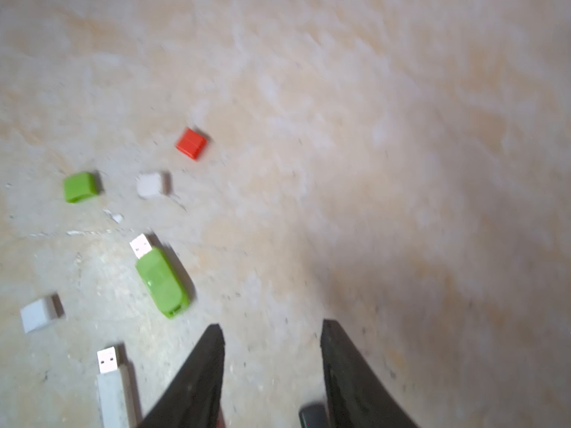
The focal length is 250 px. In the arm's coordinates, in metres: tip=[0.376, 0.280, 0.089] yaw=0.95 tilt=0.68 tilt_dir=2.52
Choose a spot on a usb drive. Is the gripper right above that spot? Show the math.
Usb drive: at (167, 292)
Spot straight below the gripper: (271, 307)
Error right in the picture: about -0.068 m
Error up in the picture: about 0.009 m
Picture right, in the arm's axes = (cos(yaw), sin(yaw)) = (cos(0.95), sin(0.95)) = (0.582, 0.813)
Picture up, in the arm's axes = (-sin(yaw), cos(yaw)) = (-0.813, 0.582)
Move = error right * picture right + error up * picture up = -0.068 * (0.582, 0.813) + 0.009 * (-0.813, 0.582) = (-0.047, -0.050) m
Target = tip + move = (0.376, 0.280) + (-0.047, -0.050) = (0.329, 0.230) m
Length of the move = sqrt((-0.047)^2 + (-0.050)^2) = 0.069 m
Lined up (within 0.02 m)? 0.069 >= 0.02, so no
